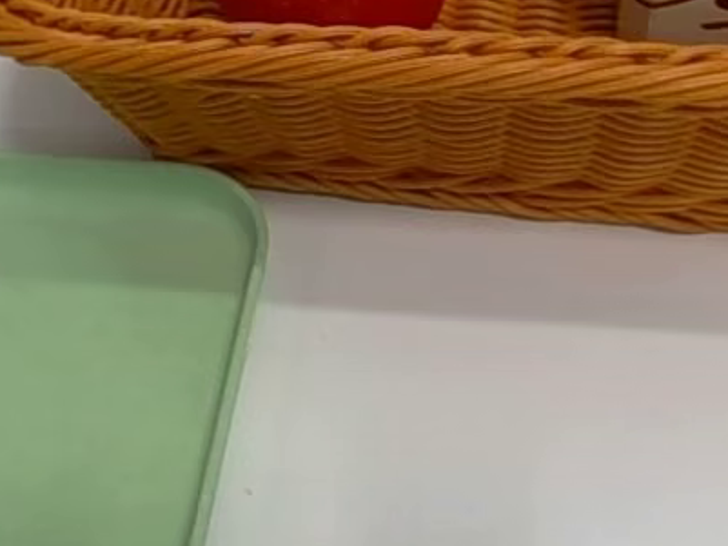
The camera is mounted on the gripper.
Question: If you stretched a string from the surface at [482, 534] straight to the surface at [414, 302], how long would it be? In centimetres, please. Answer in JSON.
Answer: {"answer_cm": 8.3}

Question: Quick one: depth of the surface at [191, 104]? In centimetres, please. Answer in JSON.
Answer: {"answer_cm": 34.5}

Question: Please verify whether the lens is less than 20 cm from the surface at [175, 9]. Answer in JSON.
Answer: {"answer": false}

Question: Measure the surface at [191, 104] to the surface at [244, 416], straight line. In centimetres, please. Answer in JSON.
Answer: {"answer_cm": 9.2}

